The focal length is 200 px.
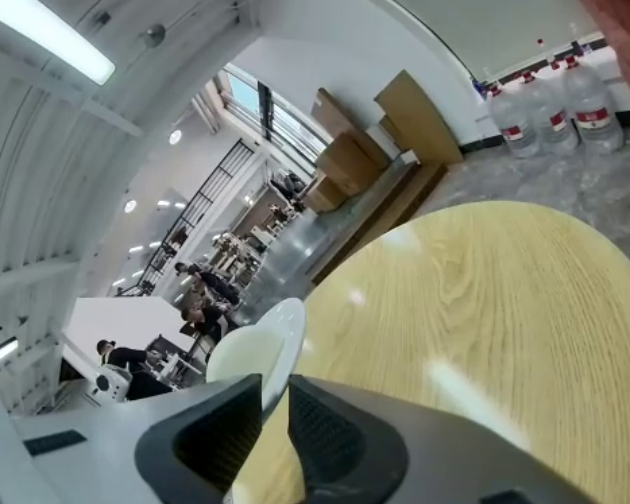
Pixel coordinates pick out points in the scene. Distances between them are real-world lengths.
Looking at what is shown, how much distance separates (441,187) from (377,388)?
2.094 m

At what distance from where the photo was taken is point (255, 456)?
0.198m

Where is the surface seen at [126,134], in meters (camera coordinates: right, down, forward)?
(-1.903, -1.352, 1.481)

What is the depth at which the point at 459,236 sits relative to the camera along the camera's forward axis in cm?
27.6

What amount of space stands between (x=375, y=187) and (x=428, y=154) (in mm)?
677

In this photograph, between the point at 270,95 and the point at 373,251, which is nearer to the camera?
the point at 373,251

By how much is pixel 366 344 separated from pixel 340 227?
2068 mm

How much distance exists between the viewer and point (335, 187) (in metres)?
2.817

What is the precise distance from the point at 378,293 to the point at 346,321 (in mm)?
70

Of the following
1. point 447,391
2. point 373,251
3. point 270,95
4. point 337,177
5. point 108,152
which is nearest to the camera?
point 447,391

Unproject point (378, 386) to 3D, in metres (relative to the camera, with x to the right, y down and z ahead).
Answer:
(0.075, 0.144, 0.197)

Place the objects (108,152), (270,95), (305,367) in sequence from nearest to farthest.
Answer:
(305,367) → (108,152) → (270,95)

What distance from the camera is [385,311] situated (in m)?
0.283

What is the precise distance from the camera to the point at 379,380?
0.660 feet

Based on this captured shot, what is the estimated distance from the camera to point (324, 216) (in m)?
3.157

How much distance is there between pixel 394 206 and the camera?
2079 mm

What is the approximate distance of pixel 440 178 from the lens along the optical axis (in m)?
1.907

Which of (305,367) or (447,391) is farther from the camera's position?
(305,367)

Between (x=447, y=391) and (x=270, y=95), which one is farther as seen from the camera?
(x=270, y=95)

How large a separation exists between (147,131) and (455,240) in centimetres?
268.2

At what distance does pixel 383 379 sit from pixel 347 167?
2.519m

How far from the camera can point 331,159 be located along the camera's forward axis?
2369 millimetres

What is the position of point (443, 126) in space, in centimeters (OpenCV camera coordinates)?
(118.6, -114.9, 164.3)
